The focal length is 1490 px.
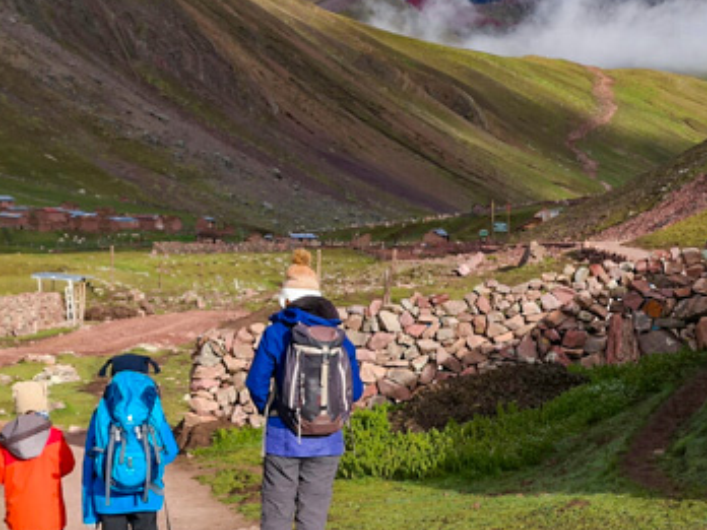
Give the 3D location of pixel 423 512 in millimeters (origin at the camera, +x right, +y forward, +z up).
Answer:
(684, 15176, -2487)

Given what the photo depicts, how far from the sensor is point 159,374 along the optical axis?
105ft

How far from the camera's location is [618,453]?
16.5m

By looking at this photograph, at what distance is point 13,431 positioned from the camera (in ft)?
38.6

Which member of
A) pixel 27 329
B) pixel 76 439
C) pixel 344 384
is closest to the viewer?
pixel 344 384

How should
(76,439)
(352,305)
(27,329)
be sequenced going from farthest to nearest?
(27,329) > (352,305) > (76,439)

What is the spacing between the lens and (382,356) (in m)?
23.5

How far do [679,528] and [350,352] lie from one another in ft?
11.1

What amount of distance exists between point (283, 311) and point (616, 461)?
6.03 m

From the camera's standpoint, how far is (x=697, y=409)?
57.5ft

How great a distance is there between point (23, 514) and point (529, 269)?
63.9 feet

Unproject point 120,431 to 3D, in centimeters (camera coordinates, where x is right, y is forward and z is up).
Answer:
(-182, 1153, -129)

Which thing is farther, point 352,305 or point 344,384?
point 352,305

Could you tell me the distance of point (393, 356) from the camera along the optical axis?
23568 mm

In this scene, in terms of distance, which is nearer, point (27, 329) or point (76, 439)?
point (76, 439)

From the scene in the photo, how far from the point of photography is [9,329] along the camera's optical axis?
45.4 meters

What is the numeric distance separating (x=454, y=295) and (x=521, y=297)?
1662 mm

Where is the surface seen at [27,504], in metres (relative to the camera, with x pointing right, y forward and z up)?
(-2.57, 11.62, -1.88)

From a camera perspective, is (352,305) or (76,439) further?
(352,305)

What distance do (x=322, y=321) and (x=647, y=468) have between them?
5.86 m

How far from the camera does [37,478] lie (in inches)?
460

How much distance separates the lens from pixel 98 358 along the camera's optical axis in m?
36.4

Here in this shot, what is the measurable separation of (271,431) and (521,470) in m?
6.61
